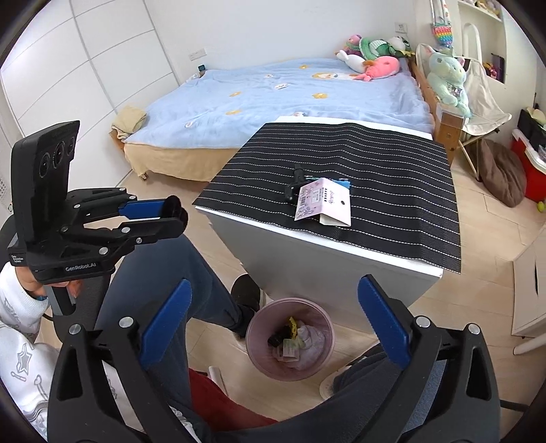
> Compute the depth of the point at (429, 160) in camera coordinates. (in m)
around 0.291 m
> What's the distance from my viewpoint to the pink bin at pixel (289, 339)? (in m)
around 0.564 m
> Give the depth of the point at (275, 133) relative to the camera. (in m)
around 0.456 m
> What's the depth to the point at (226, 341)? (in m)
around 0.643 m
> Depth-wise, how much farther is the point at (266, 160) than the point at (103, 216)? (in m)
around 0.232 m
> Along the viewing direction, how far away is the point at (310, 247)? (in m)
around 0.273 m
